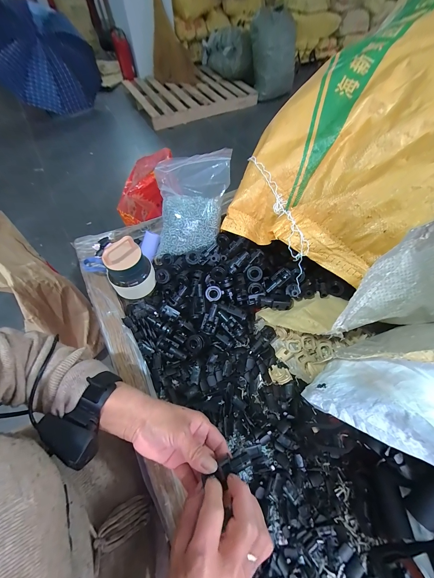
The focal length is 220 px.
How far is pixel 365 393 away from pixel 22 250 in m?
1.007

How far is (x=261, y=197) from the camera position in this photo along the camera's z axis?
416 millimetres

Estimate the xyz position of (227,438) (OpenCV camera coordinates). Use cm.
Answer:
(1.4, 21.2, 30.8)

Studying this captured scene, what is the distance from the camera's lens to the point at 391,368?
0.283 m

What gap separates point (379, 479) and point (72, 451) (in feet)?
1.231

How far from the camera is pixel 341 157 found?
384mm

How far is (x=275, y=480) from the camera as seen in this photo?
28.3 centimetres

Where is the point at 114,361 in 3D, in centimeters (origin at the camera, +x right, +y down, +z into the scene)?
(-17.1, 12.1, 36.1)

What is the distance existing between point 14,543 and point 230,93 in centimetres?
291.5

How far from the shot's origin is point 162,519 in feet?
0.879

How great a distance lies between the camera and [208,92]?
2.177 meters

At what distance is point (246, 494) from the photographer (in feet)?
0.663

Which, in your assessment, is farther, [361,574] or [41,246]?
[41,246]

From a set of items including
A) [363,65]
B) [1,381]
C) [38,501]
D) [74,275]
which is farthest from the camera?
[74,275]

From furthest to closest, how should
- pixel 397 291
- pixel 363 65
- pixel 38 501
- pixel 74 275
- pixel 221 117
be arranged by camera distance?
pixel 221 117
pixel 74 275
pixel 363 65
pixel 397 291
pixel 38 501

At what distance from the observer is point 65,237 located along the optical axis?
4.730ft

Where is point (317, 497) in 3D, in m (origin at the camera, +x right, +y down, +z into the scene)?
(0.124, 0.258, 0.271)

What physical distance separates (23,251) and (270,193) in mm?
838

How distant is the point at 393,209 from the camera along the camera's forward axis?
1.059 feet

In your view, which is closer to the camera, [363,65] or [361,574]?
[361,574]

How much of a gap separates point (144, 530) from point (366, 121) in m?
0.703

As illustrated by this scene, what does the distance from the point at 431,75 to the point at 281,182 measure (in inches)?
9.69

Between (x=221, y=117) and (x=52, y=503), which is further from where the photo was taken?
(x=221, y=117)
